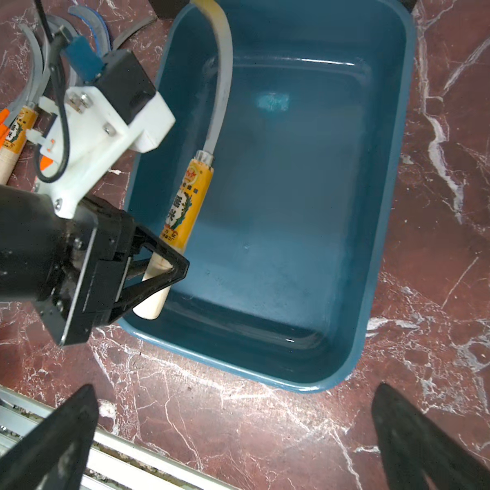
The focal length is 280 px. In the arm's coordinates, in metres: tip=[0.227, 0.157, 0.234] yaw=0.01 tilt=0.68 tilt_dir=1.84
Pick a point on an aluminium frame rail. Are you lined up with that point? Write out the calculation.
Aluminium frame rail: pixel (144, 457)
Where the gripper would land if lowered vertically: (274, 330)
Gap right in the picture ≈ -0.154 m
Gap up in the picture ≈ -0.140 m
Picture right, in the arm's axes = (cos(yaw), sin(yaw)) = (cos(0.01), sin(0.01)) = (1.000, 0.010)
Picture up, in the arm's axes = (-sin(yaw), cos(yaw)) = (-0.010, 1.000)
Move = gap right · picture right + gap up · picture up = -0.154 · (1.000, 0.010) + (-0.140) · (-0.010, 1.000) = (-0.153, -0.142) m
Target = tip + move = (0.227, 0.157) + (-0.153, -0.142) = (0.074, 0.015) m
Distance to move = √((-0.153)² + (-0.142)²) = 0.209 m
Lined up (within 0.02 m)? 0.209 ≥ 0.02, so no
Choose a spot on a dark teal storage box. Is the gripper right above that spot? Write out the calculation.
Dark teal storage box: pixel (390, 169)
Where the gripper would land if lowered vertically: (274, 330)
Gap right in the picture ≈ 0.106 m
Gap up in the picture ≈ 0.135 m
Picture right, in the arm's axes = (cos(yaw), sin(yaw)) = (cos(0.01), sin(0.01)) = (1.000, 0.010)
Picture up, in the arm's axes = (-sin(yaw), cos(yaw)) = (-0.010, 1.000)
Move = gap right · picture right + gap up · picture up = 0.106 · (1.000, 0.010) + 0.135 · (-0.010, 1.000) = (0.105, 0.136) m
Target = tip + move = (0.227, 0.157) + (0.105, 0.136) = (0.332, 0.293) m
Distance to move = √(0.105² + 0.136²) = 0.172 m
Lined up (within 0.02 m)? 0.172 ≥ 0.02, so no
